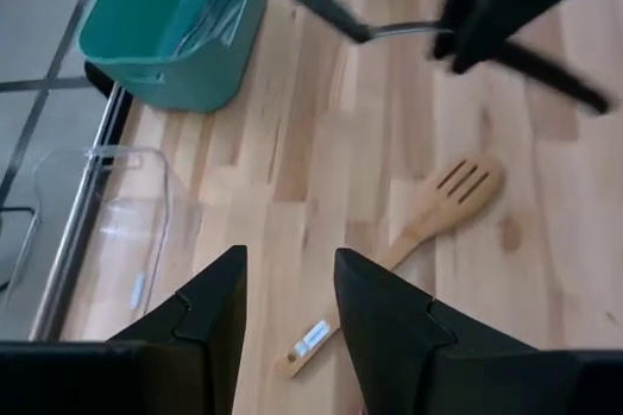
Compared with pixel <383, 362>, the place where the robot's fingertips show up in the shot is higher.
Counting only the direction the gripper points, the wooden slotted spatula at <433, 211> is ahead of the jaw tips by 26 centimetres.
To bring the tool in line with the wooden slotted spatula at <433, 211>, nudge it right.
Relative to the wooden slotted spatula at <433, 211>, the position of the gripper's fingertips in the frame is lower.
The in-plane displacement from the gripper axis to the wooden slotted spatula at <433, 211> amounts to 16 centimetres right and 8 centimetres down.
